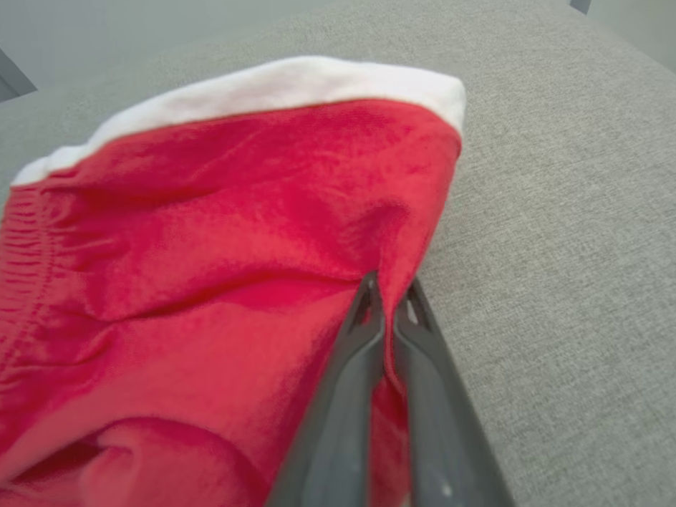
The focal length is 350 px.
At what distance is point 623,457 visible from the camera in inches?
3.94

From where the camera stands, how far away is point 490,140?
175 millimetres

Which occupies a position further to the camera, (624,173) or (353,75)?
(624,173)

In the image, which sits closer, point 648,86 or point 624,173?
point 624,173

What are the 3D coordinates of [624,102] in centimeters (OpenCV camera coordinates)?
(16.3, -8.7, 18.1)

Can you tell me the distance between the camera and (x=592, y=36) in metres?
0.223

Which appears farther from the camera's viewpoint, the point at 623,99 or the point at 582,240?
the point at 623,99

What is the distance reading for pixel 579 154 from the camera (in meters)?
0.163

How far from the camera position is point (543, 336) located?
0.122 metres

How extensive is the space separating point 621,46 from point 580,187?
144 millimetres

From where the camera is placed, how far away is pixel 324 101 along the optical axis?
106 millimetres

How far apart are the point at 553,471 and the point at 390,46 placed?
25.0 centimetres

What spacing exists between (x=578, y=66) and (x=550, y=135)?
7.5 cm

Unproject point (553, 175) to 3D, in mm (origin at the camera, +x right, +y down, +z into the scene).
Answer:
(104, -38, 159)

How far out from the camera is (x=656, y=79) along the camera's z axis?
0.192 m

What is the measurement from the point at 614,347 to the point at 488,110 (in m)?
0.135

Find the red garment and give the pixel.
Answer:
(218, 232)

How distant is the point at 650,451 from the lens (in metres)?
0.100
